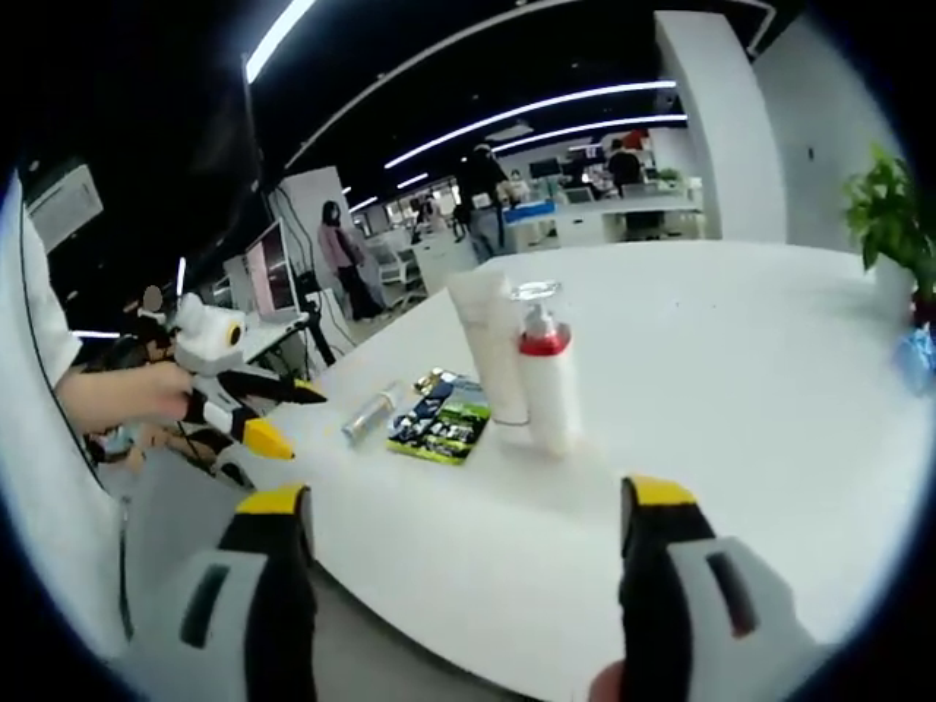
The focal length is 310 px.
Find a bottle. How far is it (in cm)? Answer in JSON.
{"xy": [547, 364], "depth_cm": 23.1}
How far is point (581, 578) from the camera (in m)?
0.16
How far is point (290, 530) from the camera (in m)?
0.07
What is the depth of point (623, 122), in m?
3.88
